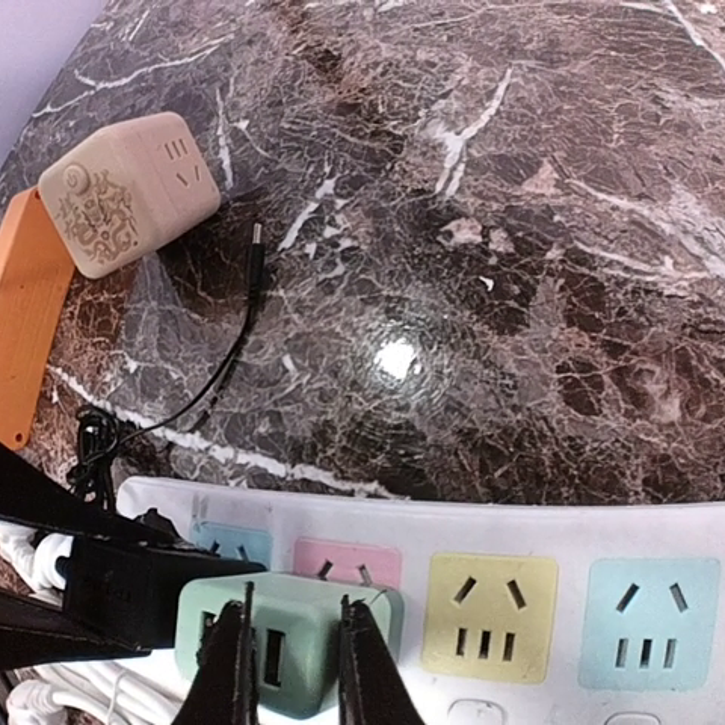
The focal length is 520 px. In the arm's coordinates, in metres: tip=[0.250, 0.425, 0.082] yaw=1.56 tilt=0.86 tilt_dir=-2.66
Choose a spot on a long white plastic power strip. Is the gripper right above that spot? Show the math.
Long white plastic power strip: at (402, 532)
Going straight down, the gripper lands at: (314, 626)
Error right in the image ≈ 0.004 m
Error up in the image ≈ 0.017 m
Image right, in the arm's axes = (cos(yaw), sin(yaw)) = (cos(1.56), sin(1.56)) = (0.011, 1.000)
Image up, in the arm's axes = (-sin(yaw), cos(yaw)) = (-1.000, 0.011)
Move = error right × image right + error up × image up = 0.004 × (0.011, 1.000) + 0.017 × (-1.000, 0.011) = (-0.017, 0.004) m
Target = tip + move = (0.250, 0.425) + (-0.017, 0.004) = (0.233, 0.429) m
Distance to move = √((-0.017)² + 0.004²) = 0.017 m
Lined up (within 0.02 m)? 0.017 < 0.02, so yes
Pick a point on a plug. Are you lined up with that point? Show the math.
Plug: at (133, 188)
Going straight down, the gripper lands at: (314, 626)
Error right in the image ≈ -0.090 m
Error up in the image ≈ 0.145 m
Image right, in the arm's axes = (cos(yaw), sin(yaw)) = (cos(1.56), sin(1.56)) = (0.011, 1.000)
Image up, in the arm's axes = (-sin(yaw), cos(yaw)) = (-1.000, 0.011)
Move = error right × image right + error up × image up = -0.090 × (0.011, 1.000) + 0.145 × (-1.000, 0.011) = (-0.146, -0.088) m
Target = tip + move = (0.250, 0.425) + (-0.146, -0.088) = (0.104, 0.337) m
Distance to move = √((-0.146)² + (-0.088)²) = 0.170 m
Lined up (within 0.02 m)? 0.170 ≥ 0.02, so no
